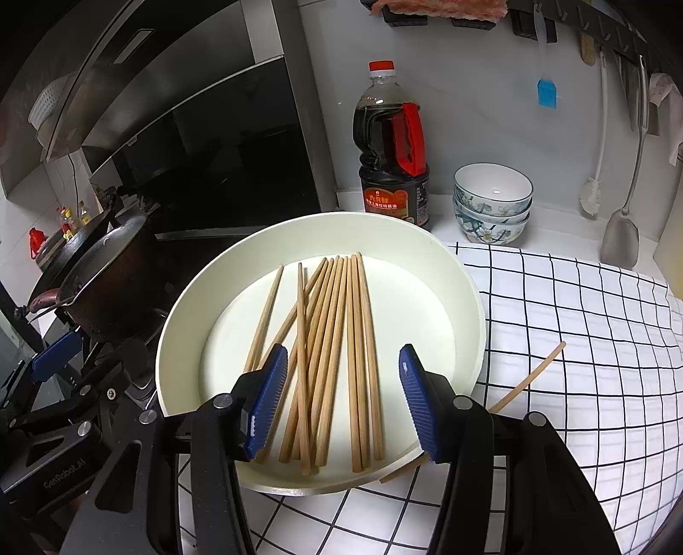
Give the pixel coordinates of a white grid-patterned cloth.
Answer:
[576, 342]

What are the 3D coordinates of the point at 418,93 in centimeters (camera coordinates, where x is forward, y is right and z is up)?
(29.8, 11.3, 29.5)

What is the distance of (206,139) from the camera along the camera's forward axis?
0.362 m

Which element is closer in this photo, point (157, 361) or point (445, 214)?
point (157, 361)

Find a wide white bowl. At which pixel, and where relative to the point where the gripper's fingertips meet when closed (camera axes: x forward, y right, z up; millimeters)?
(465, 299), offset (71, 100, 30)

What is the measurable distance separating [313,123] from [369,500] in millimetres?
467

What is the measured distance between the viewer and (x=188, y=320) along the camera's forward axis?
0.248m

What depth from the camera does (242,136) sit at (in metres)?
0.345

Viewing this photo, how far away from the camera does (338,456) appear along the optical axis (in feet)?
0.549

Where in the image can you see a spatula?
[621,231]

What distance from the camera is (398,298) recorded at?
0.270 m

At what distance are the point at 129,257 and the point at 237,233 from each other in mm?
277

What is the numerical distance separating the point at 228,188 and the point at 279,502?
48.4cm

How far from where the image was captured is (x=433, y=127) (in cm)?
33.1

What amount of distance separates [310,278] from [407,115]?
0.749 feet

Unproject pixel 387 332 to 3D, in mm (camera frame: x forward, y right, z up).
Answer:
(243, 42, -39)

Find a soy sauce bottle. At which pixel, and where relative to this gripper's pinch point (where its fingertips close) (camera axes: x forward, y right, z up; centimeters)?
[393,150], offset (16.7, 6.3, 21.6)

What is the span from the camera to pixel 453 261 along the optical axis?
21.5 centimetres

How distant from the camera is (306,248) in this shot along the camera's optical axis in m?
0.329

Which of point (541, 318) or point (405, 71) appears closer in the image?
point (541, 318)

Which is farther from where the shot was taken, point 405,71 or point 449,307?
point 405,71
